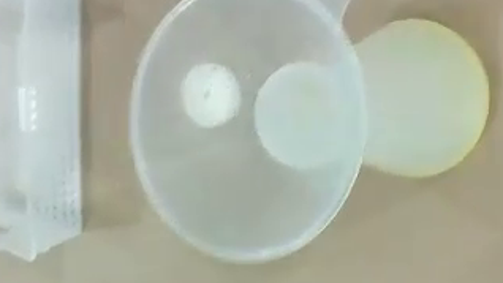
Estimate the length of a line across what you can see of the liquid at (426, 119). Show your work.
Actual size: about 10.4 cm
Edges: (418, 20), (431, 176)
Size in the image = sqrt((431 - 418)^2 + (176 - 20)^2) = 157 px
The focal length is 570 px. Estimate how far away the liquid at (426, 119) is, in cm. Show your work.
Distance from the camera = focal length * actual size / size in the image = 570 * 10.4 / 157 = 37.8 cm
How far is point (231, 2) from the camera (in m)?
0.204
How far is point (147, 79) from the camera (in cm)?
22.1
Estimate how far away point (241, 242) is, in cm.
20.7
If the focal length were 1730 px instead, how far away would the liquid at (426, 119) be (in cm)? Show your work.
Distance from the camera = focal length * actual size / size in the image = 1730 * 10.4 / 157 = 114.6 cm
